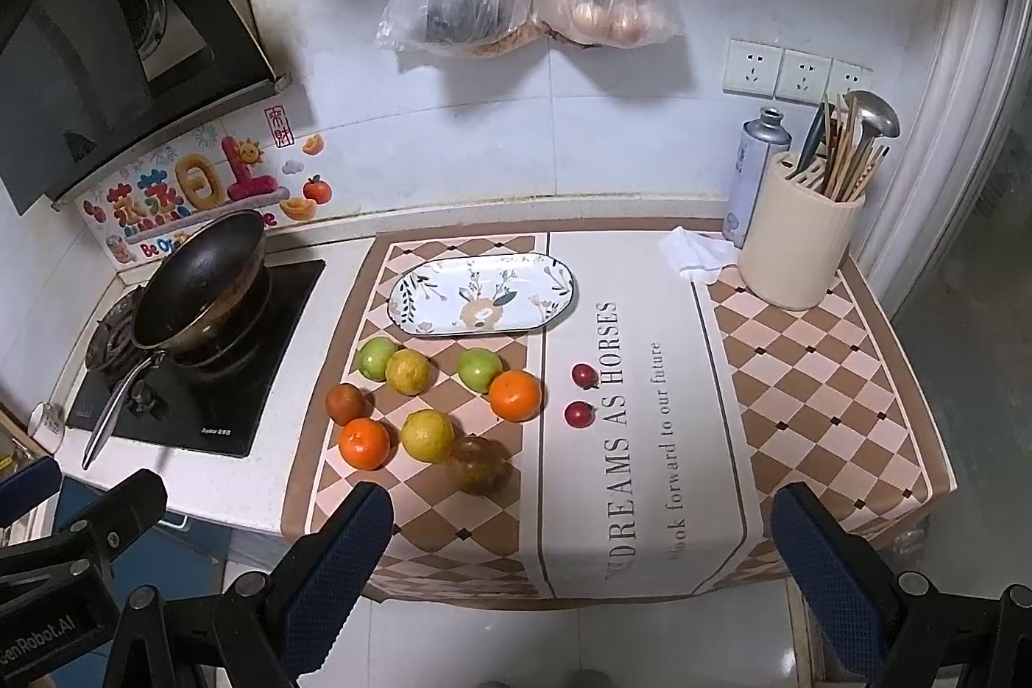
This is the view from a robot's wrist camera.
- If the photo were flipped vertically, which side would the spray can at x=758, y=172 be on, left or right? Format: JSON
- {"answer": "right"}
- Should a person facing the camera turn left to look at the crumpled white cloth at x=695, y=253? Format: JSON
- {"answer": "yes"}
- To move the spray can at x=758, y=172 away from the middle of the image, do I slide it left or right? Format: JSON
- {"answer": "right"}
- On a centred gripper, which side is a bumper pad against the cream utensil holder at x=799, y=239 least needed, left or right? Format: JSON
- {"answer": "left"}
